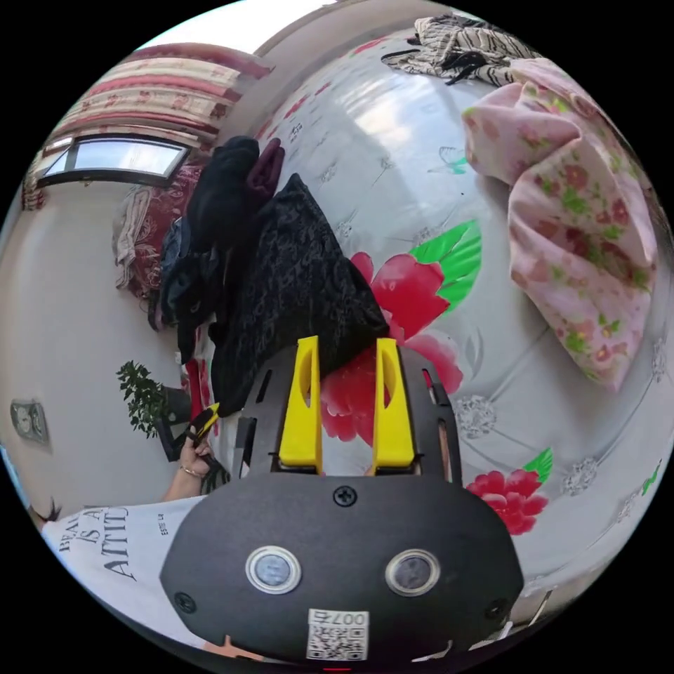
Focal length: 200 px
| relative depth the spot at (182, 227) wrt the spot at (364, 170) | 24.4 centimeters. |
| depth to the spot at (458, 296) | 12.4 centimeters. |
| the spot at (215, 240) camera distance | 40.2 centimeters. |
| farthest of the spot at (324, 188) and the spot at (420, 305) | The spot at (324, 188). |
